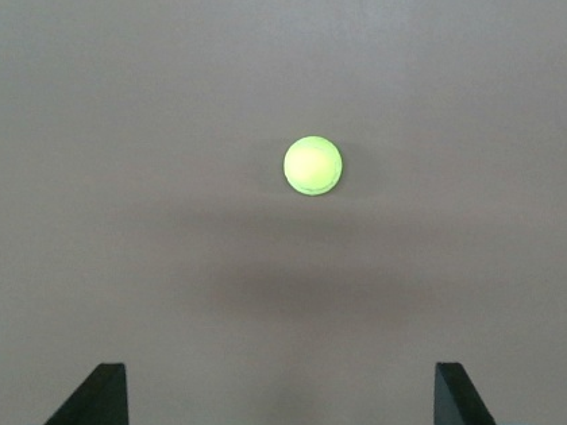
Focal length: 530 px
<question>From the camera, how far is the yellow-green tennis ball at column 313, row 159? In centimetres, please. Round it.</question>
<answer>58 centimetres, roughly.</answer>
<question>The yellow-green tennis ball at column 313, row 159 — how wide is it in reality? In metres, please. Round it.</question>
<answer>Close to 0.07 metres.</answer>
